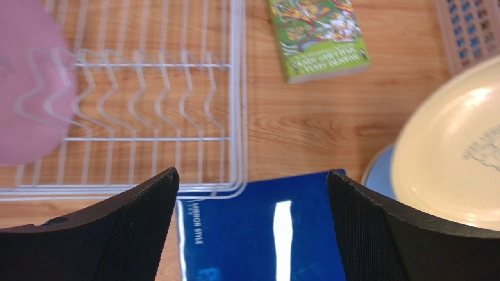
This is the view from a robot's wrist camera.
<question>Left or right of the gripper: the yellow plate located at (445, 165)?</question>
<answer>Hmm, right.</answer>
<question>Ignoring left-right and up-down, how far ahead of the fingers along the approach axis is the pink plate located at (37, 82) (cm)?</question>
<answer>Still 16.7 cm.</answer>
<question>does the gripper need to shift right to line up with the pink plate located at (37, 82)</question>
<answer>nope</answer>
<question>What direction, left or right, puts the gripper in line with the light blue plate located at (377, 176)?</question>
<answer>Pretty sure it's right.</answer>
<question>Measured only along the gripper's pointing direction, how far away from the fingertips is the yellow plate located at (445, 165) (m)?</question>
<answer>0.066 m ahead.</answer>
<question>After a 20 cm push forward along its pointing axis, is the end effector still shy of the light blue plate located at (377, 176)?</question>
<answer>nope</answer>
